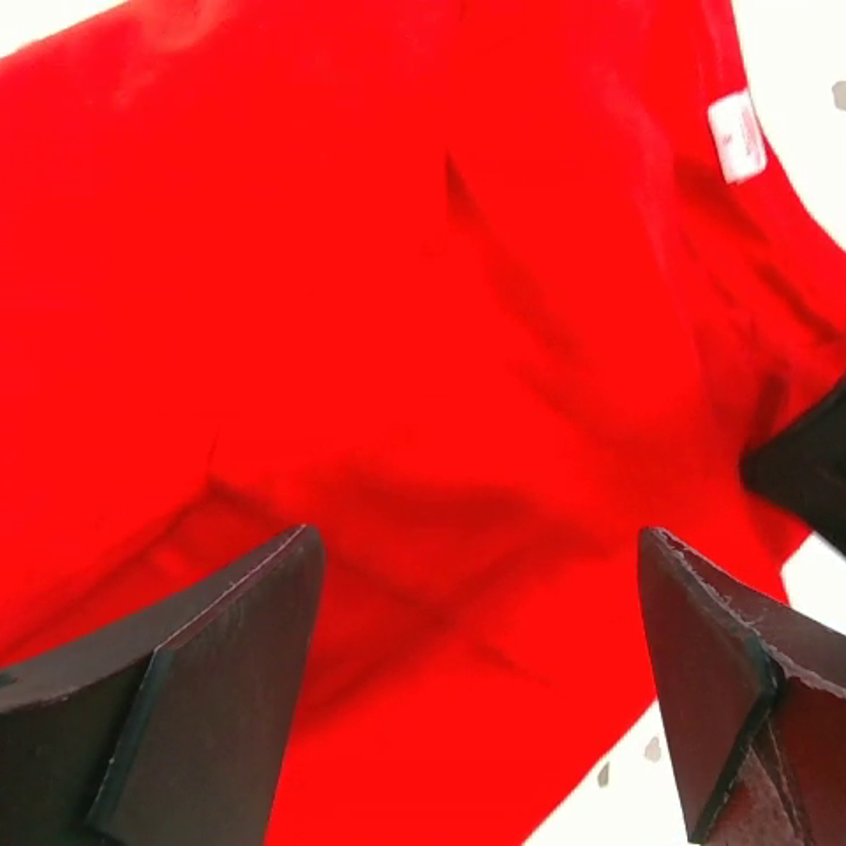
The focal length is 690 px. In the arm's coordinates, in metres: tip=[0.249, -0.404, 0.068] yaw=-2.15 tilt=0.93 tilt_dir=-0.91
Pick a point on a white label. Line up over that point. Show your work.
White label: at (734, 122)
Spot straight below the gripper: (413, 518)
Error right in the image ≈ 0.108 m
Error up in the image ≈ 0.131 m
Image right, in the arm's axes = (cos(yaw), sin(yaw)) = (cos(-2.15), sin(-2.15)) = (-0.547, -0.837)
Image up, in the arm's axes = (-sin(yaw), cos(yaw)) = (0.837, -0.547)
Move = error right × image right + error up × image up = 0.108 × (-0.547, -0.837) + 0.131 × (0.837, -0.547) = (0.051, -0.162) m
Goal = tip + move = (0.249, -0.404) + (0.051, -0.162) = (0.300, -0.566) m
Length of the move = √(0.051² + (-0.162)²) = 0.170 m
Already lined up (within 0.02 m)? 0.170 ≥ 0.02, so no
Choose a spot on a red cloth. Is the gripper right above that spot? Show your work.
Red cloth: at (408, 277)
Spot straight below the gripper: (413, 518)
Error right in the image ≈ -0.004 m
Error up in the image ≈ 0.066 m
Image right, in the arm's axes = (cos(yaw), sin(yaw)) = (cos(-2.15), sin(-2.15)) = (-0.547, -0.837)
Image up, in the arm's axes = (-sin(yaw), cos(yaw)) = (0.837, -0.547)
Move = error right × image right + error up × image up = -0.004 × (-0.547, -0.837) + 0.066 × (0.837, -0.547) = (0.057, -0.033) m
Goal = tip + move = (0.249, -0.404) + (0.057, -0.033) = (0.306, -0.437) m
Length of the move = √(0.057² + (-0.033)²) = 0.066 m
Lined up (within 0.02 m)? 0.066 ≥ 0.02, so no
